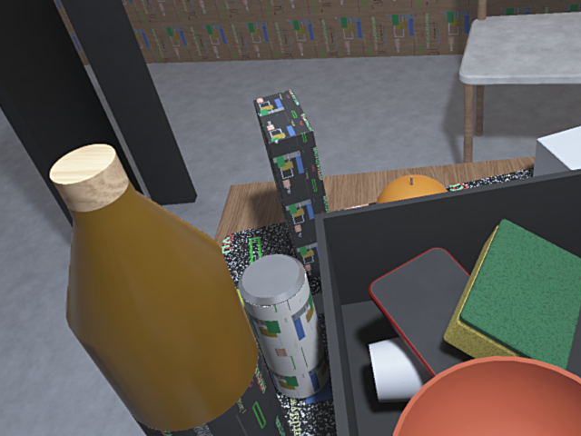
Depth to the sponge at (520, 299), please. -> 392 mm.
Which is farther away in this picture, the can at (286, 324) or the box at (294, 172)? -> The box.
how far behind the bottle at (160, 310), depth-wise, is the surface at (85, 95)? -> 1509 mm.
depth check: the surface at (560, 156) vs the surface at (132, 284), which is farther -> The surface at (560, 156).
